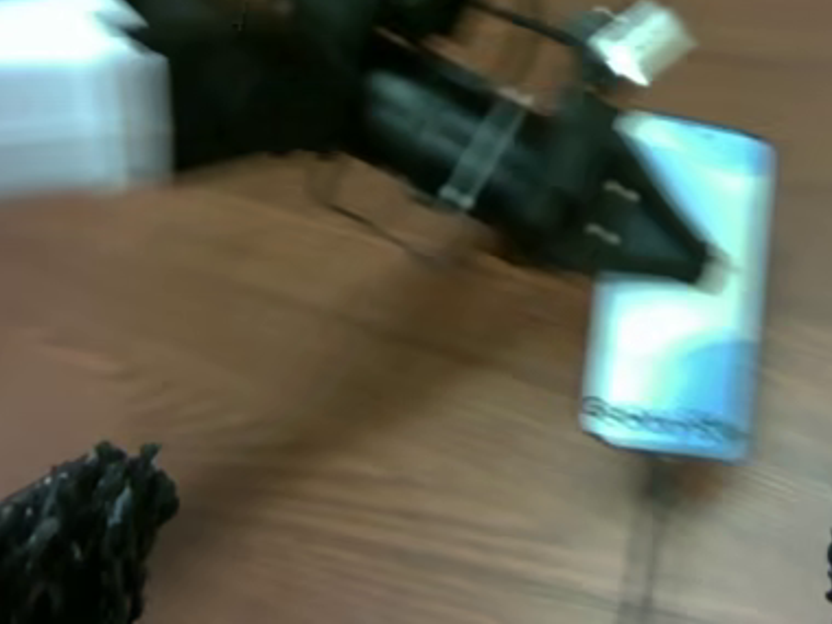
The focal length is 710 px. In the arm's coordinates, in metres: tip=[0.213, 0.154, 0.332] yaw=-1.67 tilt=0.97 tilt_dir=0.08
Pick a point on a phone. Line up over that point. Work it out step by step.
Phone: at (675, 331)
Where the gripper would land: (665, 595)
Gap right in the picture ~ 0.022 m
Gap up in the picture ~ 0.106 m
Picture right, in the arm's axes = (cos(yaw), sin(yaw)) = (cos(-1.67), sin(-1.67)) = (-0.099, -0.995)
Picture up, in the arm's axes = (-sin(yaw), cos(yaw)) = (0.995, -0.099)
Move = gap right * picture right + gap up * picture up = 0.022 * (-0.099, -0.995) + 0.106 * (0.995, -0.099) = (0.103, -0.032) m
New position = tip + move = (0.213, 0.154) + (0.103, -0.032) = (0.316, 0.122) m
Distance to move = sqrt(0.103**2 + (-0.032)**2) = 0.108 m
Lined up to begin with (within 0.02 m)? 0.108 >= 0.02, so no
